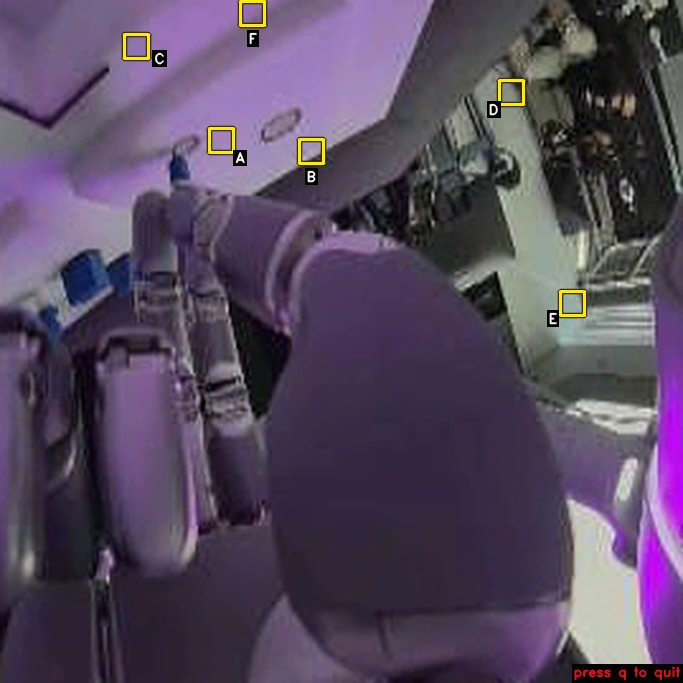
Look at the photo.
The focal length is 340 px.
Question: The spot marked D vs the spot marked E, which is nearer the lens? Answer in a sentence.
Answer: The spot marked D is closest.

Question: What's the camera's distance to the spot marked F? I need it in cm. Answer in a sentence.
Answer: The camera is 7.7 centimetres from the spot marked F.

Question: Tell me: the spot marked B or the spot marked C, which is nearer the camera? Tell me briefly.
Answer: The spot marked C.

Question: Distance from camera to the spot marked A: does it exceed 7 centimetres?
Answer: yes

